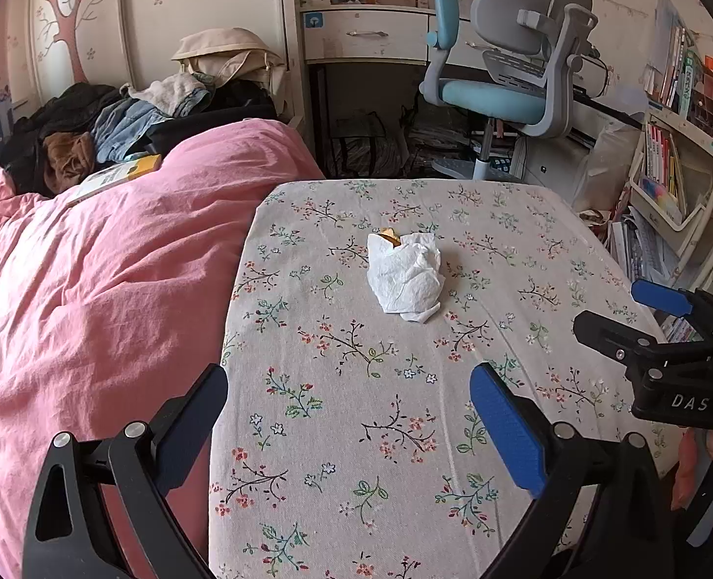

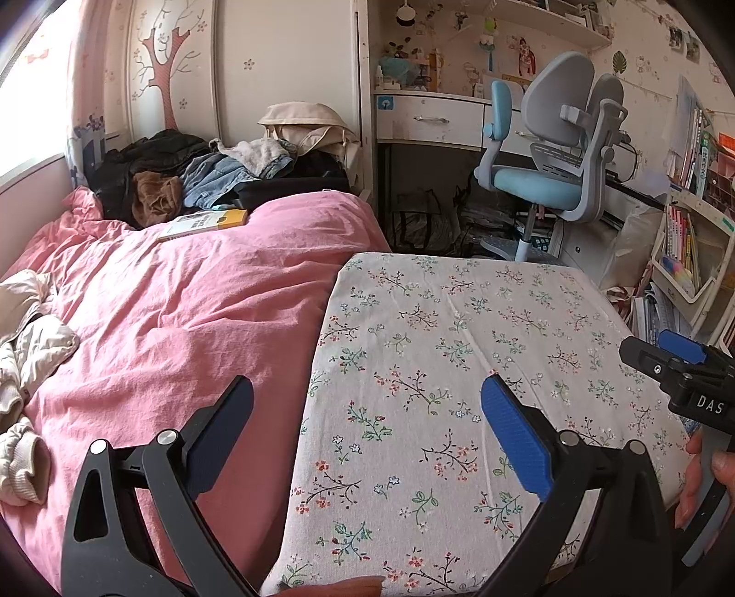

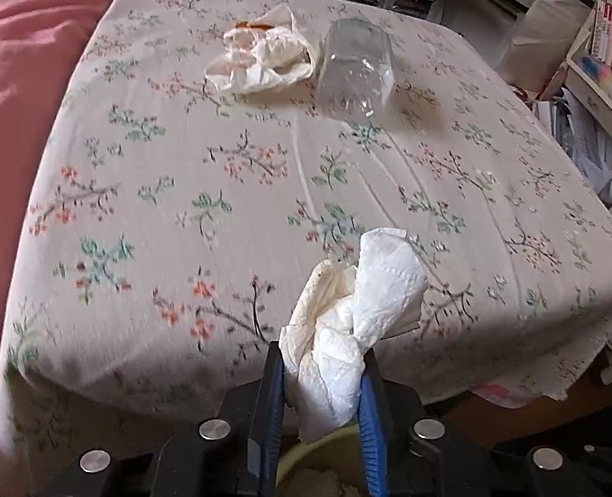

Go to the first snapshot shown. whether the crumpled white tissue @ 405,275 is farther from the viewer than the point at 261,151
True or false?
False
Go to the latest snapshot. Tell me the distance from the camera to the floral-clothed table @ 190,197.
21.6cm
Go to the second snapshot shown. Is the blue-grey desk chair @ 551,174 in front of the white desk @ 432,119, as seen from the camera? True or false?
True
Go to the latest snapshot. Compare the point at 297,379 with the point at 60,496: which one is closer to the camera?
The point at 60,496
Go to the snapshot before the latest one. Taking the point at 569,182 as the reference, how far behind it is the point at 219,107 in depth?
27.4cm
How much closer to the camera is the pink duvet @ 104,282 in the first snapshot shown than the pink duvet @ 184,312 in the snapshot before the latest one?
8.9cm
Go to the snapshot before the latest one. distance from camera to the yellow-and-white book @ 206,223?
60.3cm
